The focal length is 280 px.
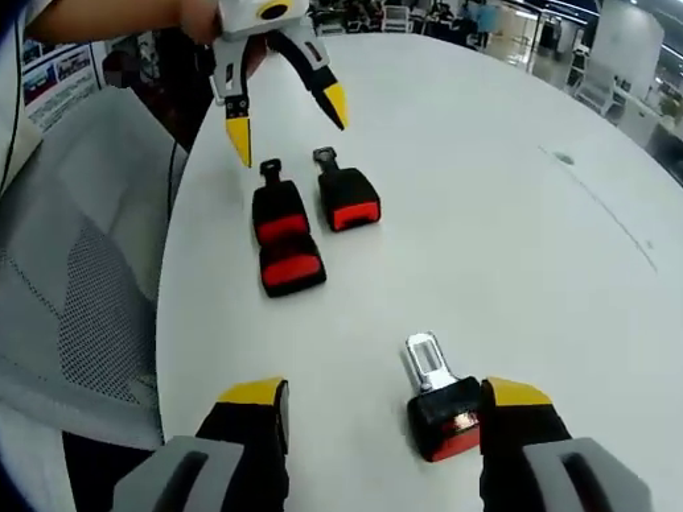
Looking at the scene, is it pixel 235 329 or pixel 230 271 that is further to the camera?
pixel 230 271

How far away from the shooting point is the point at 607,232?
10.25 inches

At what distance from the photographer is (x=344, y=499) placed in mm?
127

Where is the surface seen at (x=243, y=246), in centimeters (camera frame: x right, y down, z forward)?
(-9.9, -1.0, 27.2)

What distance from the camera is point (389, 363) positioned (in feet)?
0.617

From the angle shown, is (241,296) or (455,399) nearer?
(455,399)

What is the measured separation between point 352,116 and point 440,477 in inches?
20.16

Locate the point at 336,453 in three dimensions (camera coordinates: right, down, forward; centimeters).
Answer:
(-0.7, 12.7, 14.8)

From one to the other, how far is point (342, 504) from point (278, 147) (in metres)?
0.437

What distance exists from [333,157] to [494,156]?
9.87 inches

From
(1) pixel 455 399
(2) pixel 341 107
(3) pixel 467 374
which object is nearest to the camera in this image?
(1) pixel 455 399

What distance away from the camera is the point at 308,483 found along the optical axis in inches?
5.31

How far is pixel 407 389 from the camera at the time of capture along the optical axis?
0.570ft

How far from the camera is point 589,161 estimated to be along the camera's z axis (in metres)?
0.376

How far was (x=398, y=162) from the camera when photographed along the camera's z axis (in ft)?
1.165

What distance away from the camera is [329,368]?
18.8 centimetres

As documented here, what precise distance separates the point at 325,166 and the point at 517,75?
2.929 feet

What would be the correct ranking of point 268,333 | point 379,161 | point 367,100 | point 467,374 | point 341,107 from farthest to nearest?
point 367,100
point 379,161
point 341,107
point 268,333
point 467,374

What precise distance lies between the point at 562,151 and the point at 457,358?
1.594ft

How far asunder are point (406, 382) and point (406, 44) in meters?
1.310

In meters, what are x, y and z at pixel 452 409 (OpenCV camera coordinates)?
(0.064, 0.092, 0.139)

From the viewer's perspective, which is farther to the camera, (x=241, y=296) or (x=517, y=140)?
(x=517, y=140)

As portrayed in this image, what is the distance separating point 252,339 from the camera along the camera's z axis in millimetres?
206
